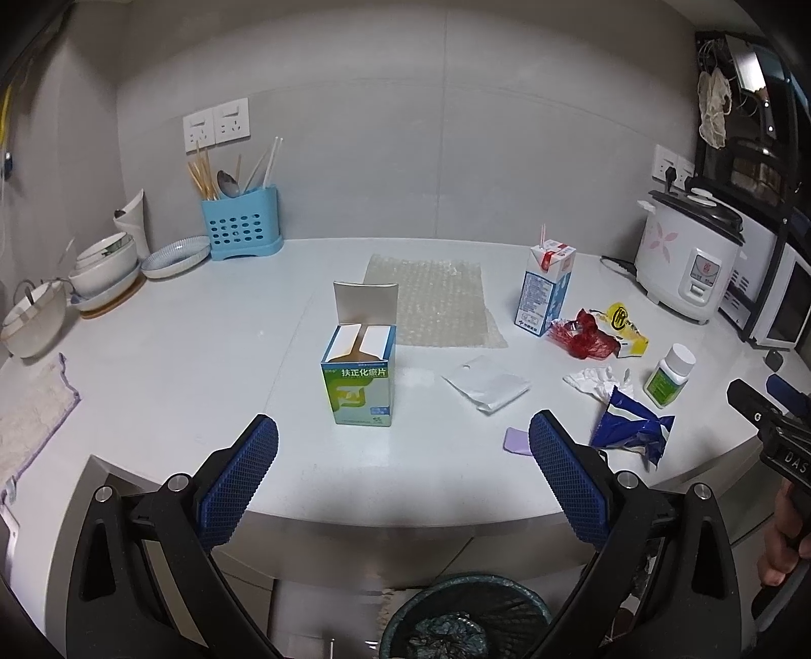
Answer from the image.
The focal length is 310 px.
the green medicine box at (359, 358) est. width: 50 mm
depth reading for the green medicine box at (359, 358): 219 mm
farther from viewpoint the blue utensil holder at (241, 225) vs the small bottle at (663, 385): the blue utensil holder
